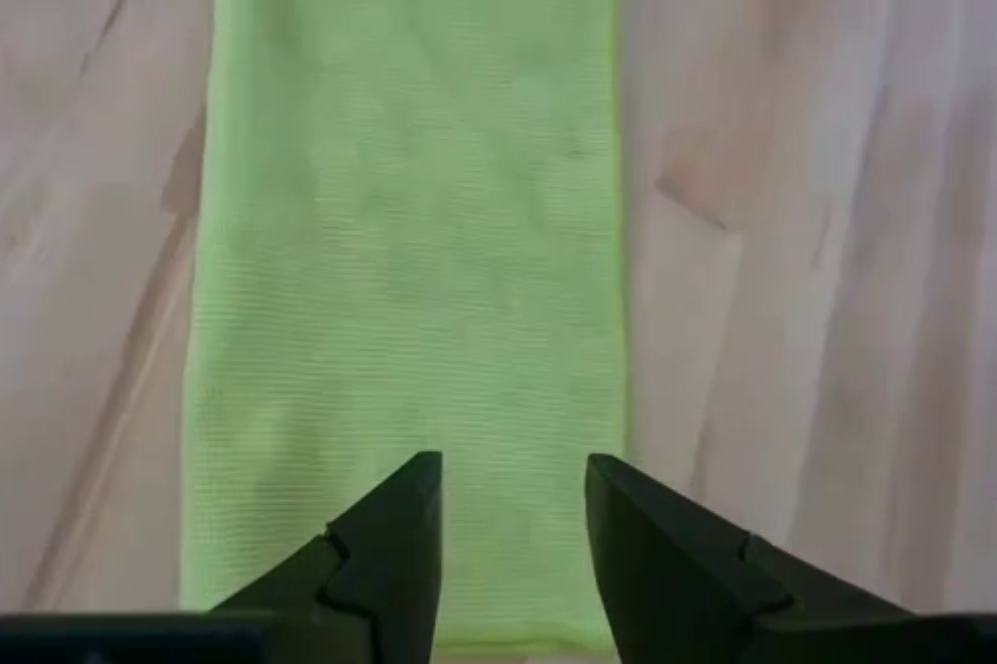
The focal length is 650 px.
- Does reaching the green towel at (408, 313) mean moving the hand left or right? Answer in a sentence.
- Aligning the TCP with the green towel requires a shift to the left.
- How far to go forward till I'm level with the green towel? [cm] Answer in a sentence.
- The approach-axis offset between the TCP and the green towel is 11 centimetres.
